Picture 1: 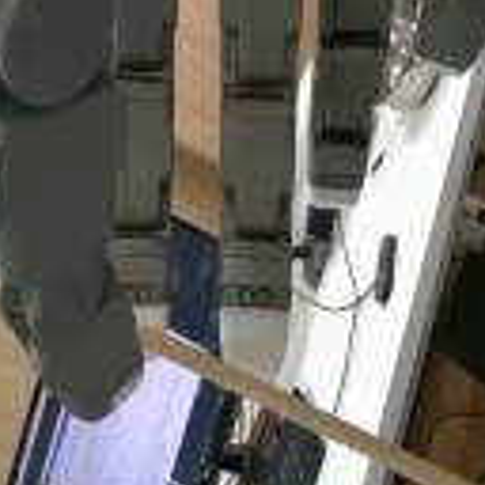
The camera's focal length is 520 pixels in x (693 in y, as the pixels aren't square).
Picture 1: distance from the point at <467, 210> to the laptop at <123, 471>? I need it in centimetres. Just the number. 75.5
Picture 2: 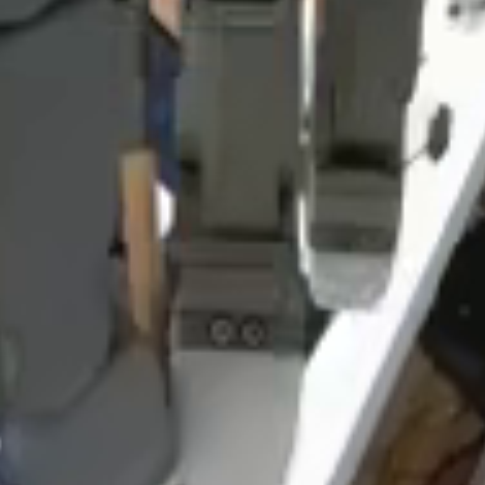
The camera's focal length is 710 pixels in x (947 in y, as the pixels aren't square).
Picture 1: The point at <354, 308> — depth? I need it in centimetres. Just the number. 66.9
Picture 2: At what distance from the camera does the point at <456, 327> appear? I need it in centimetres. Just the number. 106.5
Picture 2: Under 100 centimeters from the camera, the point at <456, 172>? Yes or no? Yes.
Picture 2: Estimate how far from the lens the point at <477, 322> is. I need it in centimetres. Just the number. 103.1
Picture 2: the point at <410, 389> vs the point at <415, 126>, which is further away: point at <410, 389>
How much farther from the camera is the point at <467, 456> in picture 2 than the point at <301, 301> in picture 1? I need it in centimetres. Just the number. 62.7
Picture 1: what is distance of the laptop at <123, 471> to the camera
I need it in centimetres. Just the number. 86.3
